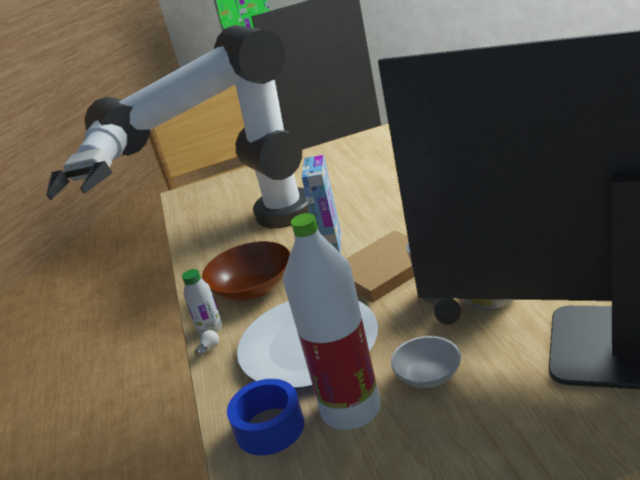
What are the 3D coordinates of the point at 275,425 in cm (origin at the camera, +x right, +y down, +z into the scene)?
(-5.9, 24.8, 93.3)

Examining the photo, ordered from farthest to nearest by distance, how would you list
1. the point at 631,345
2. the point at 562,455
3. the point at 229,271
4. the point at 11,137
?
1. the point at 11,137
2. the point at 229,271
3. the point at 631,345
4. the point at 562,455

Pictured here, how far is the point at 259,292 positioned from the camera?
124.8 centimetres

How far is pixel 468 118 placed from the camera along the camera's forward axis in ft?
2.863

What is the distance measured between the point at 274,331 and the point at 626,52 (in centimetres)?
68.6

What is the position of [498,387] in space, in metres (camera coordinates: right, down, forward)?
(0.248, 0.205, 0.973)

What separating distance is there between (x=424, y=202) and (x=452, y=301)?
0.212m

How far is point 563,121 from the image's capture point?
838mm

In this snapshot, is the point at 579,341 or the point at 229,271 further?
the point at 229,271

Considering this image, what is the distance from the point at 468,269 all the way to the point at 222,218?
2.492 ft

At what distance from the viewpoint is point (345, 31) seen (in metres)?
3.204

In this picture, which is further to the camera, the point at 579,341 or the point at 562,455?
the point at 579,341

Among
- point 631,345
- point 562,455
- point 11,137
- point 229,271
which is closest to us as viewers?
point 562,455

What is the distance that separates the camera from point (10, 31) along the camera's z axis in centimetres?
330.4

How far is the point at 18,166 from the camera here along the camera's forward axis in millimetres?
3391

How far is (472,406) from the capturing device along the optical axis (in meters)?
0.952

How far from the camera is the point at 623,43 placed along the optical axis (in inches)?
30.36

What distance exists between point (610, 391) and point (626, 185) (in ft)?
0.926

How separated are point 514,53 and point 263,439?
58.5cm

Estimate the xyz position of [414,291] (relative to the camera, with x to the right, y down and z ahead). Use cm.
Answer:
(16.3, 8.9, 120.8)

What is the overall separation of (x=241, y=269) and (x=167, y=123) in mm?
1488

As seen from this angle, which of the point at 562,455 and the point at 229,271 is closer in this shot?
the point at 562,455

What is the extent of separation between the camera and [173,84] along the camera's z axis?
1.385 metres
